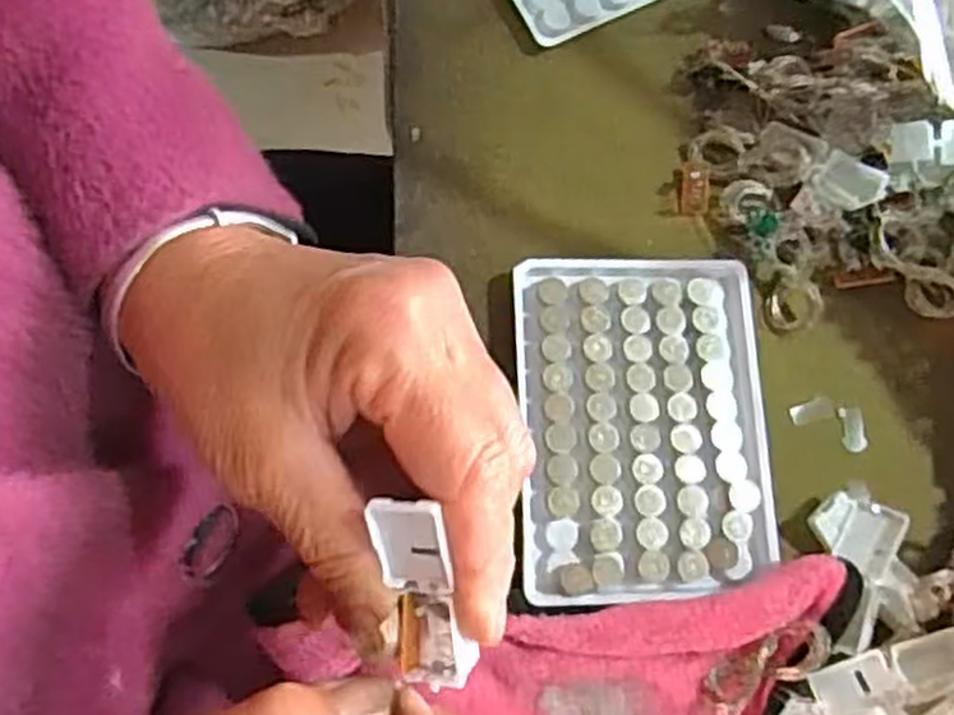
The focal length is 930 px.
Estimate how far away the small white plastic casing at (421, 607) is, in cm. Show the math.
Opposite edges: (402, 501), (445, 689)
Physical span ≈ 5.0 cm
Span in pixels = sqrt((445 - 402)^2 + (689 - 501)^2) = 193 px
Depth = focal length * physical span / span in pixels = 930 * 5.0 / 193 = 24.1 cm
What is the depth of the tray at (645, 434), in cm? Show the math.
Opposite edges: (645, 260), (645, 601)
Physical span ≈ 12.8 cm
Span in pixels = 601 - 260 = 341 px
Depth = focal length * physical span / span in pixels = 930 * 12.8 / 341 = 34.9 cm
